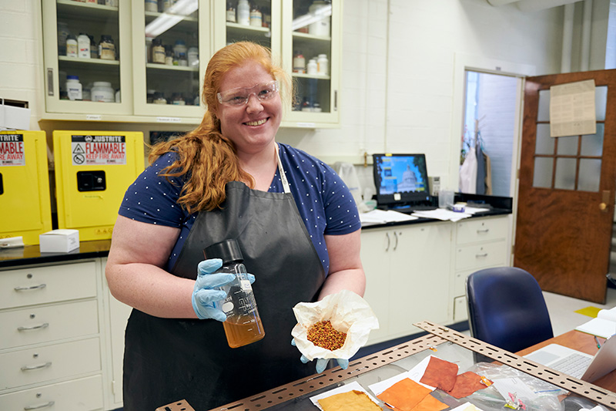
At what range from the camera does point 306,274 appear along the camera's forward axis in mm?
1261

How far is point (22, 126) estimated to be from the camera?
2.21m

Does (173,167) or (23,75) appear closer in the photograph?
(173,167)

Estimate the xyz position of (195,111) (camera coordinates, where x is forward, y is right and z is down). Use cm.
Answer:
(268, -66, -55)

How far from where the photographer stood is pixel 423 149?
409 cm

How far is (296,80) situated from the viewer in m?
3.06

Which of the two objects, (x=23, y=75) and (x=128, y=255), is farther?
(x=23, y=75)

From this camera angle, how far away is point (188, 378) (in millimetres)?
1233

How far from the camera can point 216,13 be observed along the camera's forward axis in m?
2.64

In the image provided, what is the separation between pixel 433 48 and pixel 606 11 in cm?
210

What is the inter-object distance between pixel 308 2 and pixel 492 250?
7.84 feet

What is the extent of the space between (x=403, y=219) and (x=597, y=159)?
2.34 meters

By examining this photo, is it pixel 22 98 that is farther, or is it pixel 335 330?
pixel 22 98

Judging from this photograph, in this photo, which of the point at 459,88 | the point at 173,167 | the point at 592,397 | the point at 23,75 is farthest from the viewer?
the point at 459,88

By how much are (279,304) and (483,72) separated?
158 inches

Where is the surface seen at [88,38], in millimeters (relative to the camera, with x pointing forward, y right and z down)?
(2408, -1167, -883)

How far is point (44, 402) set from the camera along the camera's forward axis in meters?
2.13

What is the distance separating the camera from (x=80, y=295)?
2176 mm

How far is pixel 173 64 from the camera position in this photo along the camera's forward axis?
2656mm

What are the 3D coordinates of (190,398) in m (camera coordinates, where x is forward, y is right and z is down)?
(1.23, -0.32, 0.52)

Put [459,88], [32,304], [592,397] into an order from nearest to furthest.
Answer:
[592,397]
[32,304]
[459,88]

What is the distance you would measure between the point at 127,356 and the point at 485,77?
232 inches

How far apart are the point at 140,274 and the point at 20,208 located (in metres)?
1.49
